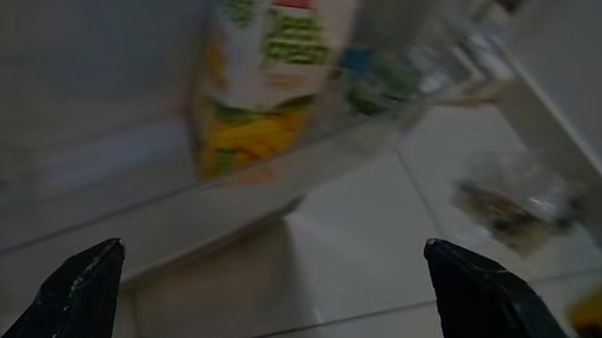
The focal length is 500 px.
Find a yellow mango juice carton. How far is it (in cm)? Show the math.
Location: (280, 29)
Endpoints: (213, 18), (340, 52)
Span in the image = sqrt((340 - 213)^2 + (52 - 18)^2) = 131 px
True span ≈ 8.3 cm
Depth = focal length * true span / span in the image = 500 * 8.3 / 131 = 31.7 cm
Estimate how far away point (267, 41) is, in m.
0.30
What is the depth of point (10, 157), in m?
0.35
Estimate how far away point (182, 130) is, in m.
0.42
